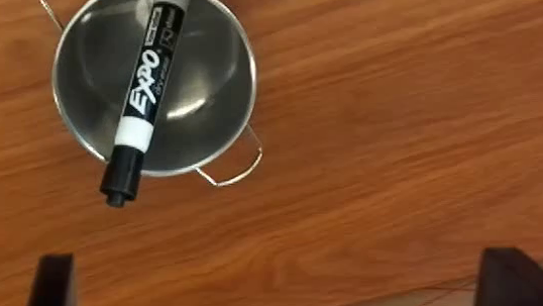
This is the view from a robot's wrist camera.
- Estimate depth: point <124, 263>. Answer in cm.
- 46.0 centimeters
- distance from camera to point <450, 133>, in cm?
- 44.8 centimeters
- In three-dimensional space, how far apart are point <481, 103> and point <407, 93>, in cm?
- 4.3 centimeters
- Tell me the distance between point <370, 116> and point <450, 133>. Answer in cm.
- 4.8 centimeters
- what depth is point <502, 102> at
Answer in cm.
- 44.4 centimeters
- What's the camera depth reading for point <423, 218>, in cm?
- 46.8 centimeters
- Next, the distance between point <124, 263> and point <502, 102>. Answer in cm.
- 24.1 centimeters
